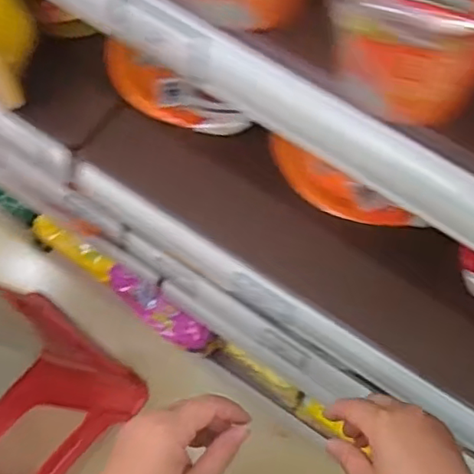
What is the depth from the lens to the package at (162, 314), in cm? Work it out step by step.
Opposite edges: (110, 270), (208, 353)
Physical span parallel to the image plane ≈ 24.9 cm
Apparent span = √((208 − 110)² + (353 − 270)²) = 128 px
Focal length ≈ 580 px
Depth = focal length × physical span / apparent span = 580 × 24.9 / 128 = 112.8 cm
